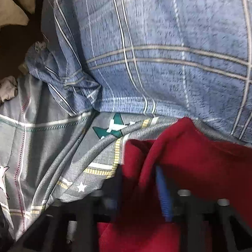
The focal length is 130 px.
From the camera's viewpoint, the farther of the spot at (x=155, y=234) and the spot at (x=171, y=107) is the spot at (x=171, y=107).
Looking through the camera, the spot at (x=246, y=109) is about 8.8 centimeters away.
The picture puts the red garment at (x=233, y=190) at a depth of 8.8 centimeters.
In this image, the depth of the spot at (x=181, y=43) is roughly 9.9 centimeters.
Checking the spot at (x=237, y=69) against the spot at (x=145, y=110), the one with less depth is the spot at (x=237, y=69).
